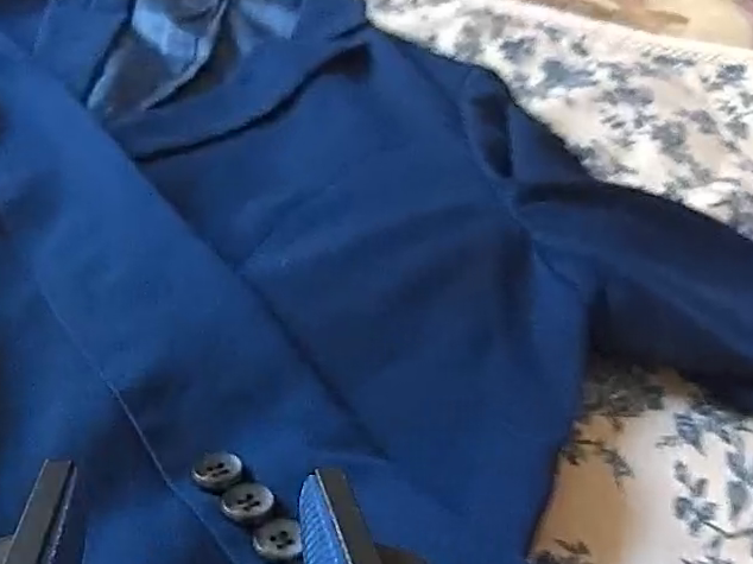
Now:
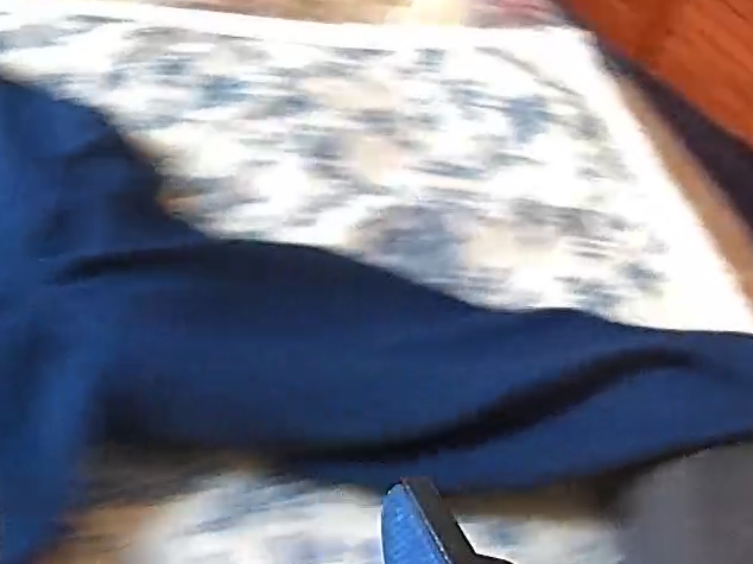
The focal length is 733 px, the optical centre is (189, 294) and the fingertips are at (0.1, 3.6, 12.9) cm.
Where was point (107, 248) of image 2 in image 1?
[559, 177]
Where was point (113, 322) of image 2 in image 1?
[588, 241]
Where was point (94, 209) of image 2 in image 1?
[527, 144]
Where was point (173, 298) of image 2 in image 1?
[627, 230]
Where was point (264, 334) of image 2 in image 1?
[695, 274]
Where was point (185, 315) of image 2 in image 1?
[640, 245]
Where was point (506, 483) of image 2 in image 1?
out of view
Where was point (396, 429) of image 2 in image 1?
out of view
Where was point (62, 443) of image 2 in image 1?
[566, 343]
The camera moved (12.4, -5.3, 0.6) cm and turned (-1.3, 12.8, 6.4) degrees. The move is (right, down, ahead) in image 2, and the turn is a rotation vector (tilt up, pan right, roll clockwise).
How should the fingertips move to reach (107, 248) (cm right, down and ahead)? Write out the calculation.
In image 1: (559, 177)
Lens distortion: too large to triangulate
Depth ≈ 31.6 cm
Right of the camera = (x - centre x) * depth / focal length = (107 - 189) * 31.6 / 733 = -3.5 cm
Down from the camera = (y - centre y) * depth / focal length = (248 - 294) * 31.6 / 733 = -2.0 cm
Offset = (right, down, depth) - fingertips = (-3.5, -2.0, 31.6) - (0.1, 3.6, 12.9) = (-3.6, -5.6, 18.7) cm
Between the fingers? no
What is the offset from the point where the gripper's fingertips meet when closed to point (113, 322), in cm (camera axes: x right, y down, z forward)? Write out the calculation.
In image 1: (588, 241)
Lens distortion: too large to triangulate
Depth ≈ 28.9 cm
Right of the camera = (x - centre x) * depth / focal length = (113 - 189) * 28.9 / 733 = -3.0 cm
Down from the camera = (y - centre y) * depth / focal length = (322 - 294) * 28.9 / 733 = 1.1 cm
Offset = (right, down, depth) - fingertips = (-3.0, 1.1, 28.9) - (0.1, 3.6, 12.9) = (-3.1, -2.5, 16.0) cm
Between the fingers? no
